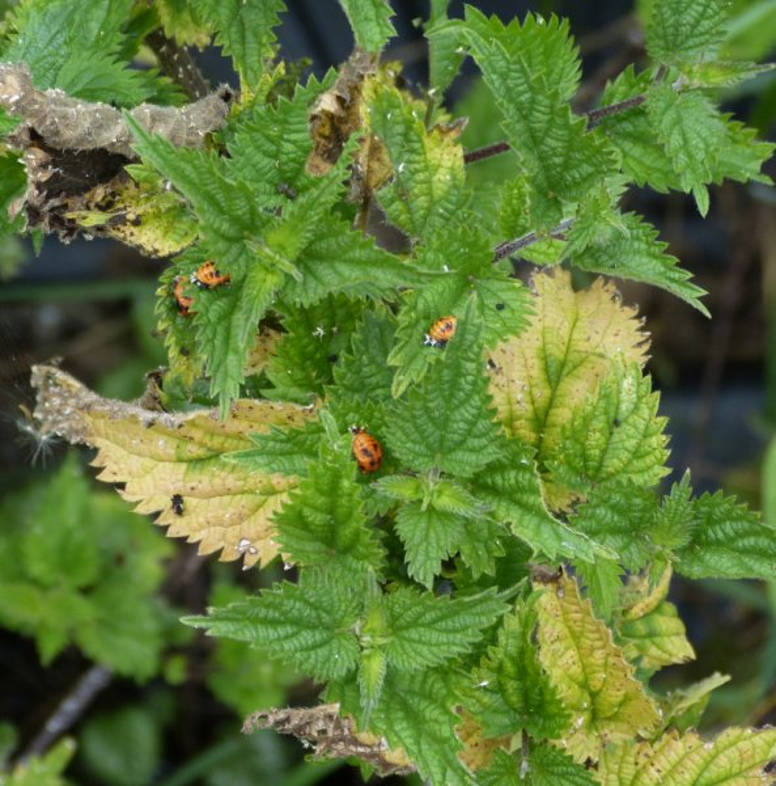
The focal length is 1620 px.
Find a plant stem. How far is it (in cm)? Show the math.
Position in the image: (67, 711)
Opposite edges: (21, 763), (106, 668)
Span in the image = √((106 − 21)² + (763 − 668)²) = 127 px
Physical span ≈ 2.9 cm
Depth = focal length × physical span / span in the image = 1620 × 2.9 / 127 = 37.0 cm
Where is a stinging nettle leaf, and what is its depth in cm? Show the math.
Position in the image: (539, 106)
Opposite edges: (469, 7), (576, 201)
Span in the image = √((576 − 469)² + (201 − 7)²) = 222 px
Physical span ≈ 3.0 cm
Depth = focal length × physical span / span in the image = 1620 × 3.0 / 222 = 21.9 cm
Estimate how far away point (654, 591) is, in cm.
24.6
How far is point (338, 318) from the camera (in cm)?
23.2
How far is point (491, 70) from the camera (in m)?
0.217
